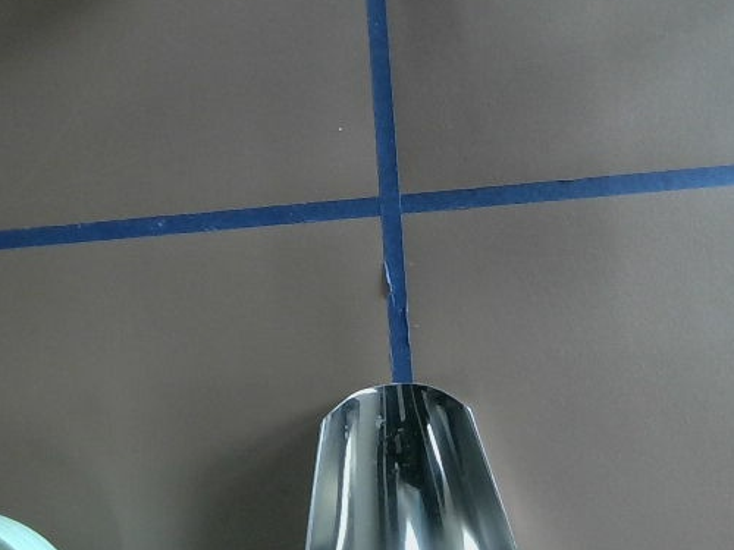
Is the point at x=684, y=492 or the point at x=75, y=16 the nearer one? Tell me briefly. Answer: Should be the point at x=684, y=492.
Please tell me the depth of the point at x=28, y=5 as seen from the camera. Tell me briefly. Answer: About 0.377 metres.
What's the camera depth reading for the point at x=131, y=22? Tell me briefly. Answer: It's about 0.370 metres away.
Need depth of the point at x=55, y=213 from the camera. Tell me briefly. Answer: Around 0.365 metres.
How far is the point at x=28, y=5 away from the point at x=131, y=22? Tell me briefly. Answer: 0.059 metres
distance from camera to the point at x=228, y=311? Tell me briefly. Answer: Roughly 0.350 metres.
Would you say the point at x=241, y=91 lies more than 0.2 metres from where the camera is? Write 1 for yes and 0 for no. Answer: 1
Tell me how far it is between the point at x=75, y=16 and the point at x=241, y=91. Tell me briefly. Answer: Around 0.101 metres.
